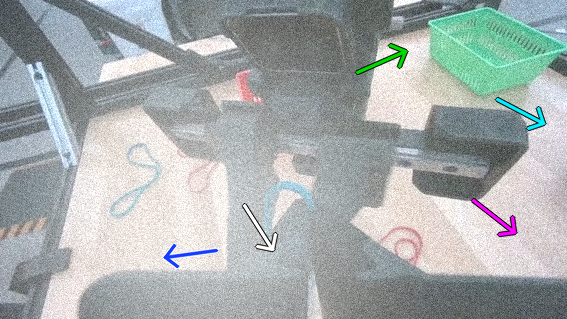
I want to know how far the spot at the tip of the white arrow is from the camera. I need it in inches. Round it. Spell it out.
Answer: three inches
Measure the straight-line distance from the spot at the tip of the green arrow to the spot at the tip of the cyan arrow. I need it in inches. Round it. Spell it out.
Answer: nine inches
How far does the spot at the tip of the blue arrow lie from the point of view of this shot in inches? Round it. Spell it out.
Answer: twelve inches
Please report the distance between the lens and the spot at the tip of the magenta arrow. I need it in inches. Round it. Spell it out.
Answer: eleven inches
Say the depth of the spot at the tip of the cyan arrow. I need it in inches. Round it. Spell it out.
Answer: fourteen inches
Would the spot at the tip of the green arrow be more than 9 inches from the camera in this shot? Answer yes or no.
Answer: yes
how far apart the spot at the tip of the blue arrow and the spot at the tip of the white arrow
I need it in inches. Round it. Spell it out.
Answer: eleven inches
